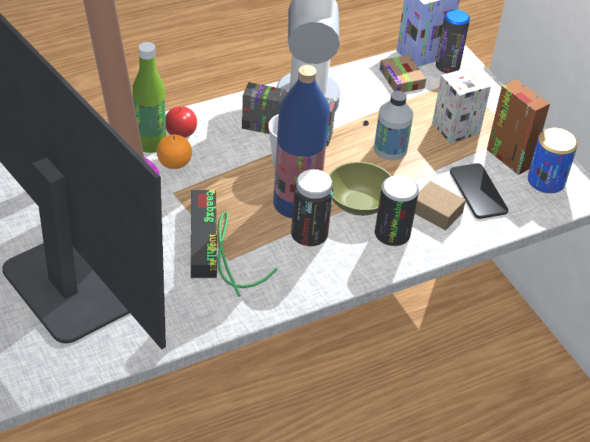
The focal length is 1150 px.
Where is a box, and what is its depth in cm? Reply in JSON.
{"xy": [439, 205], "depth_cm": 212.7}
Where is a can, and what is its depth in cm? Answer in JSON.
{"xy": [552, 160], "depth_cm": 215.7}
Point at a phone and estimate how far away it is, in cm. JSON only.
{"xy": [479, 191], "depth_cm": 220.2}
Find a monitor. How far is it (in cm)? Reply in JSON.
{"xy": [78, 204], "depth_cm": 177.5}
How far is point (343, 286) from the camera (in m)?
2.021
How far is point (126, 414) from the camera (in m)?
2.570
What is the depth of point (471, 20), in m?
3.722
